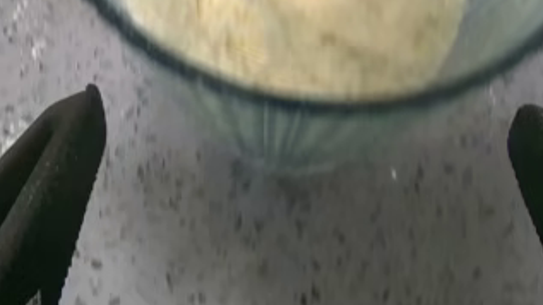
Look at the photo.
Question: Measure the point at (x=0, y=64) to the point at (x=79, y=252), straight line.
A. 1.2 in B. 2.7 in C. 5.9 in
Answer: B

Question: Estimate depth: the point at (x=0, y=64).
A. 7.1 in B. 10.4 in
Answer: A

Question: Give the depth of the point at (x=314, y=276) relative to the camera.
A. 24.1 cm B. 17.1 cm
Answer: B

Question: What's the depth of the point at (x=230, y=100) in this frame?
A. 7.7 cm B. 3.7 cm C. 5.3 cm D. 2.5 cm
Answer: A

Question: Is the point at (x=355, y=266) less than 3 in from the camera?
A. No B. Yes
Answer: A

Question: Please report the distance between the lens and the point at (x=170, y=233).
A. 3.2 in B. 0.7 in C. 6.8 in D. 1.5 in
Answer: C

